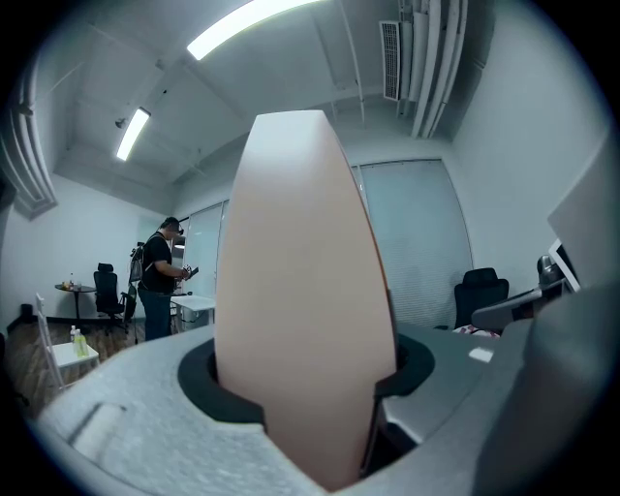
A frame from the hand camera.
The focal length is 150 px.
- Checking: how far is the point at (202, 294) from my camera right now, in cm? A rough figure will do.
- Roughly 203 cm.
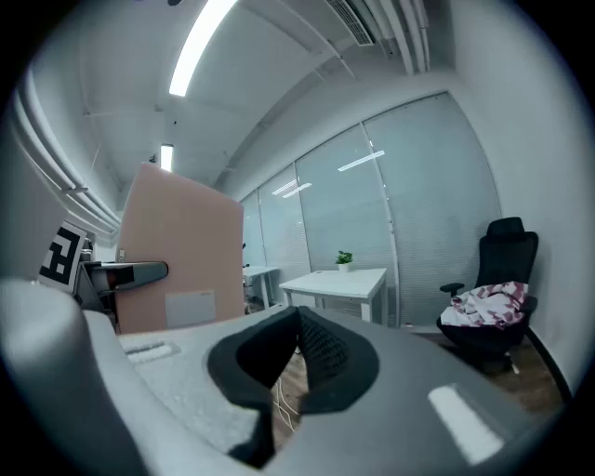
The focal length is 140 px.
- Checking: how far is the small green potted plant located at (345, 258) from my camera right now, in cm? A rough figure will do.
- Roughly 131 cm.
